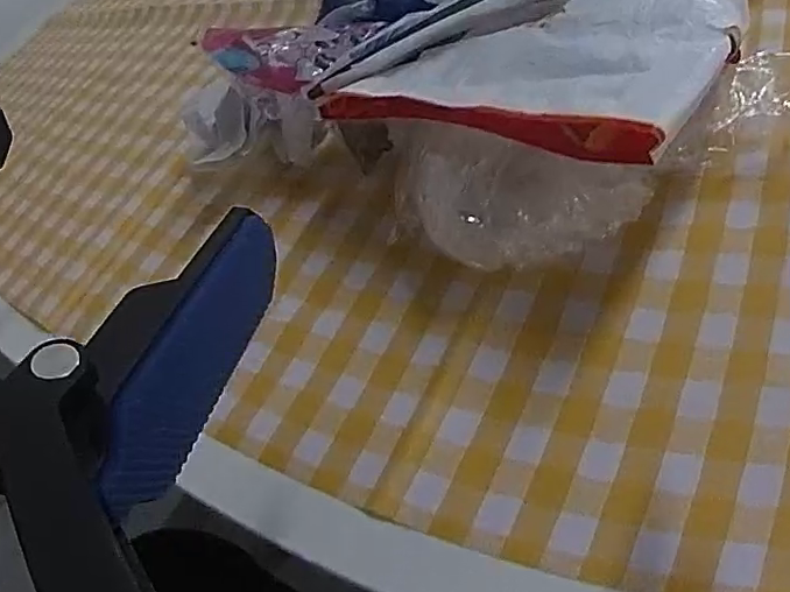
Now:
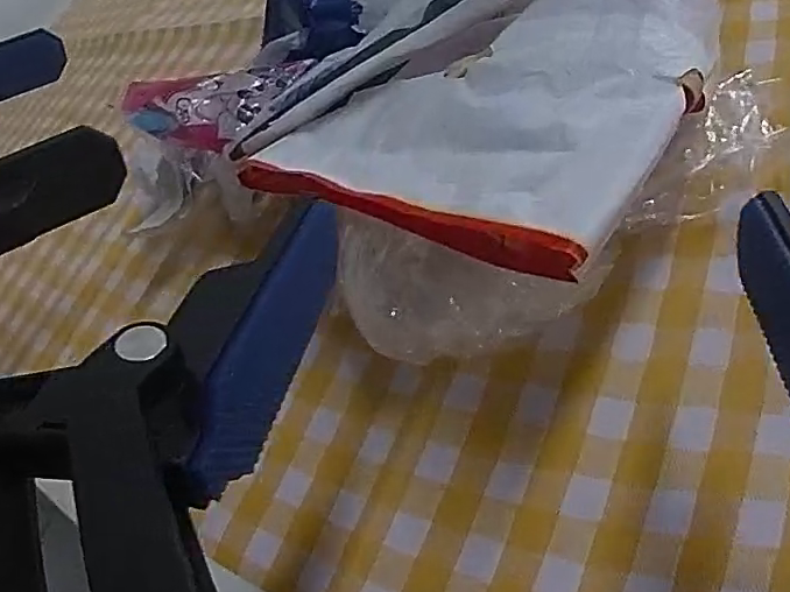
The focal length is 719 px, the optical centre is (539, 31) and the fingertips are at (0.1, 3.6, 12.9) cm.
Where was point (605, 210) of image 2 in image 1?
[672, 112]
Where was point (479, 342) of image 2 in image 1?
[538, 252]
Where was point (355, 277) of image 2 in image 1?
[439, 189]
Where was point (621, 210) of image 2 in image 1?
[679, 121]
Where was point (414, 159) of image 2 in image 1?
[500, 87]
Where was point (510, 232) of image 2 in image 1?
[598, 127]
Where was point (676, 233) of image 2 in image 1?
[699, 182]
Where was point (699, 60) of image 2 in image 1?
[738, 21]
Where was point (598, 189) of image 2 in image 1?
[666, 97]
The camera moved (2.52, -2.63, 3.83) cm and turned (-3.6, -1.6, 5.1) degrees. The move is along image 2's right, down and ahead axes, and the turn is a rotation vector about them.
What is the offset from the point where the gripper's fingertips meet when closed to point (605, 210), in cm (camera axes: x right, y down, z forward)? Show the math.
Match in image 1: (672, 112)
Lens distortion: small
With the camera's turn undone = (672, 112) rotated by (3.6, 1.6, -5.1) degrees = (697, 54)
Disparity in y = 54 - 210 = -156 px
Pixels from centre = 54 - 31 = 23 px
Depth = (focal length · move down - pixels from centre · move ahead) / disparity = (719 · (-2.63) - 23 · 3.83) / (-156) = (-1890.97 - 88.09) / (-156) = -1979.06 / (-156) = 12.7 cm
Right of the camera = (x - centre x) · depth / focal length = (605 - 539) · 12.7 / 719 = 1.2 cm
Down from the camera = (y - centre y) · depth / focal length = (210 - 31) · 12.7 / 719 = 3.2 cm
Offset = (right, down, depth) - fingertips = (1.2, 3.2, 12.7) - (0.1, 3.6, 12.9) = (1.1, -0.4, -0.2) cm
Between the fingers? yes
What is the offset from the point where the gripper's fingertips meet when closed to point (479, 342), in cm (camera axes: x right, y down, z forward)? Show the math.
Match in image 1: (538, 252)
Lens distortion: too large to triangulate
Depth ≈ 16.5 cm
Right of the camera ≈ -1.5 cm
Down from the camera ≈ 7.7 cm
Offset = (right, down, depth) - fingertips = (-1.5, 7.7, 16.5) - (0.1, 3.6, 12.9) = (-1.6, 4.1, 3.6) cm
Between the fingers? no
